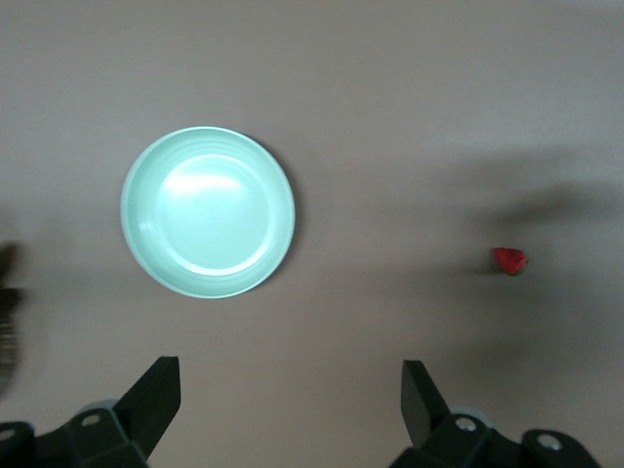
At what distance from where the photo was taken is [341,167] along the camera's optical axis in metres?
0.449

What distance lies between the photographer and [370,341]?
0.481 meters

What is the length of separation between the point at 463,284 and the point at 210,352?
33.3 cm

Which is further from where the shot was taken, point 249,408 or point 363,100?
point 249,408

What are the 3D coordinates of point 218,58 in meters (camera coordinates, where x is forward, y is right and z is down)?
(0.433, -0.111, -0.207)

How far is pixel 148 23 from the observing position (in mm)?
428

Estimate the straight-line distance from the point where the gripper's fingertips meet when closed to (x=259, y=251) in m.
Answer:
0.299

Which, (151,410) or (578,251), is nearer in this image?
(151,410)

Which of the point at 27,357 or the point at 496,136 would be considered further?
the point at 27,357

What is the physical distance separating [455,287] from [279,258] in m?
0.222

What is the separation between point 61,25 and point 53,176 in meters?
0.173

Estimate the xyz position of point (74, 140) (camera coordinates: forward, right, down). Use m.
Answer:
(0.448, -0.288, -0.117)

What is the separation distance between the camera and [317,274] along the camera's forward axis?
468mm

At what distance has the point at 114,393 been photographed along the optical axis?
1.629 ft

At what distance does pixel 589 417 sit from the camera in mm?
494

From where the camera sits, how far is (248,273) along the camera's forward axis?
0.455 m

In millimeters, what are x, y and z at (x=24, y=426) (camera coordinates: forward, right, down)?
(100, -78, 50)

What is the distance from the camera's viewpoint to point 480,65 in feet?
1.416

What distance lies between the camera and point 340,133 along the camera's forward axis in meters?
0.444

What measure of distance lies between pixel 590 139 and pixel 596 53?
9.6 centimetres

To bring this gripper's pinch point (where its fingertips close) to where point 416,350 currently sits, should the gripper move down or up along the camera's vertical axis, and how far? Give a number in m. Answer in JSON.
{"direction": "down", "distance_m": 0.081}

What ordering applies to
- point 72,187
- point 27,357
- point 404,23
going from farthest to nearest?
point 27,357, point 72,187, point 404,23

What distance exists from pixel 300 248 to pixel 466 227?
203 mm

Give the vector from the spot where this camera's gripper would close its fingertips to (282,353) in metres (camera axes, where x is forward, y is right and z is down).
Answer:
(0.320, -0.032, 0.086)

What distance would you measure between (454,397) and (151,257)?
0.423 metres

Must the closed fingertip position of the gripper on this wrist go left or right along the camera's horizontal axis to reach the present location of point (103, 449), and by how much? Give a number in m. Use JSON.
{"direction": "left", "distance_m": 0.039}

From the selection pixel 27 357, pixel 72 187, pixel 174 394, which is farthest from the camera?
pixel 27 357
